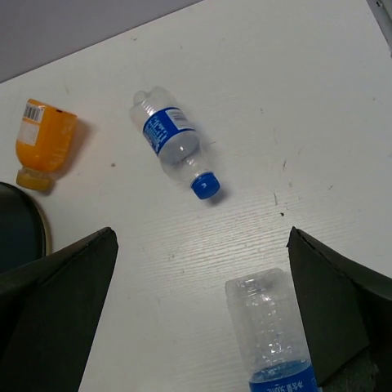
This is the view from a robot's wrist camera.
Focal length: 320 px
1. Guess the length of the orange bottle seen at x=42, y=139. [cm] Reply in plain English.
Approximately 11.7 cm.
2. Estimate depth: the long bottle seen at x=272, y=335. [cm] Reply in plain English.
About 34.0 cm.
